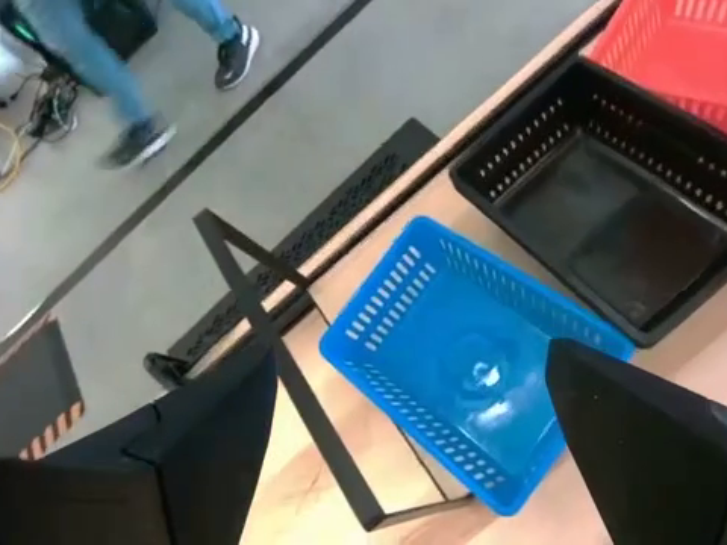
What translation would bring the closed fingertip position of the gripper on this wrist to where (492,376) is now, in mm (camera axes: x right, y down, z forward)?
(77, 50, 221)

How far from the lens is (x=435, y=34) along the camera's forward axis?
1651 millimetres

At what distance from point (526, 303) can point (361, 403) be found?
16.9 centimetres

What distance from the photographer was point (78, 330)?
1883 mm

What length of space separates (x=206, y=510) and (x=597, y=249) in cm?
31.6

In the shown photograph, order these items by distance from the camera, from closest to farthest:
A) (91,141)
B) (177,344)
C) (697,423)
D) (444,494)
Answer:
(697,423) < (444,494) < (177,344) < (91,141)

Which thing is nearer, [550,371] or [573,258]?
[550,371]

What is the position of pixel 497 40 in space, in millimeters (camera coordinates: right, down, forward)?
(421, -729, 1535)

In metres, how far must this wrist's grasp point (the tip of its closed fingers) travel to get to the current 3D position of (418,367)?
0.243

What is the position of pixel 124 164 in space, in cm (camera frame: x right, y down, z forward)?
(-103.3, -46.9, 212.3)

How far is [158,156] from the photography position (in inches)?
80.48

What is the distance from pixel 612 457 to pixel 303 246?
770mm

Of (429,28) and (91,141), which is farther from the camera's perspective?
(91,141)

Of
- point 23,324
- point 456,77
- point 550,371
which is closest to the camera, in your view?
point 550,371

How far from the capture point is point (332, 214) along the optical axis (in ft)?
2.733

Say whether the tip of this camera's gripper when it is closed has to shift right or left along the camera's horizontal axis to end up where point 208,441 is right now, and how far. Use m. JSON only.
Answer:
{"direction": "left", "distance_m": 0.033}

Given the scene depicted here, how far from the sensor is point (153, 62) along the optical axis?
2297 millimetres

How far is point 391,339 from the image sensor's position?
0.354 metres

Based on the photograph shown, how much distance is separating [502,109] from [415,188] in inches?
4.03

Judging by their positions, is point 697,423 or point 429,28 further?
point 429,28

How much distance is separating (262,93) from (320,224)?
4.201 feet

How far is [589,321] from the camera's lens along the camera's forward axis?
10.18 inches

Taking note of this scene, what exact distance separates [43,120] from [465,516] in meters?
2.895

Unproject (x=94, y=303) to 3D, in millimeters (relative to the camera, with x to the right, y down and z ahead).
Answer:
(-1042, 121, 1894)

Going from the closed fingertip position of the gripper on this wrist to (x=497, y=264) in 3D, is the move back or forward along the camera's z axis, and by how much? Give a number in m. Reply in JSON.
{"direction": "forward", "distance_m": 0.187}

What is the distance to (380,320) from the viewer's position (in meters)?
0.346

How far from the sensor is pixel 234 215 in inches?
68.62
